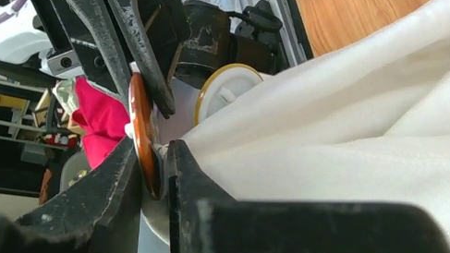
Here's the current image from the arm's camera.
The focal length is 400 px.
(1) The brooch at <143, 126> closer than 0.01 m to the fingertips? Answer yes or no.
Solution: No.
